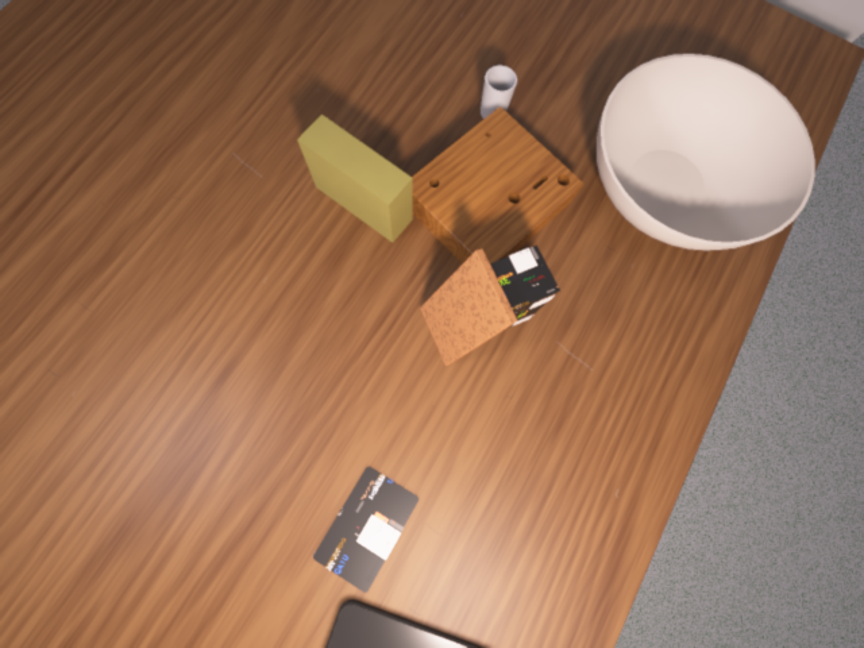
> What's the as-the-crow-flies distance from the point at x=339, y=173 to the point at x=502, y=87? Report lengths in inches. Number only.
8.3
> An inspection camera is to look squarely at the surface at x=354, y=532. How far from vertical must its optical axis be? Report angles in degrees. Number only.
0
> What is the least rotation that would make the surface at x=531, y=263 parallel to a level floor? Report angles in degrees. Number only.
0
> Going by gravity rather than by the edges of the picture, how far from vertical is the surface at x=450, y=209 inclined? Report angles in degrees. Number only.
90
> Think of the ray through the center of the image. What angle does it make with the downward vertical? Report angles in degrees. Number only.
14
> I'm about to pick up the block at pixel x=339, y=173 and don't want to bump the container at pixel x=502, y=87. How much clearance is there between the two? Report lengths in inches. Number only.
5.5
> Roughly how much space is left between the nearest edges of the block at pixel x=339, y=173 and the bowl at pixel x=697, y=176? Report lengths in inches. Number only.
6.8
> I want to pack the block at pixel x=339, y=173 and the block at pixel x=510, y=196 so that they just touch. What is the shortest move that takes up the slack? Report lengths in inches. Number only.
0.2
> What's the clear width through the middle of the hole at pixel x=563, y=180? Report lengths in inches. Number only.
0.5
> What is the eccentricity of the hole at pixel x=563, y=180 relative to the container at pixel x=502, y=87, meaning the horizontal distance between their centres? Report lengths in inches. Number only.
4.7
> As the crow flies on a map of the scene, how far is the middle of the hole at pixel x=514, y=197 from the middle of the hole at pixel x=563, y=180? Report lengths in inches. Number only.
2.1
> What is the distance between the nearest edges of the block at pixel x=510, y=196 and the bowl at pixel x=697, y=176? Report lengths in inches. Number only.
0.6
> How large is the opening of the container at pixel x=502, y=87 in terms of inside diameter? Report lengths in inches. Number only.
1.1
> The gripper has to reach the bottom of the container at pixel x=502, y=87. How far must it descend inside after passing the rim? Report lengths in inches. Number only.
1.6
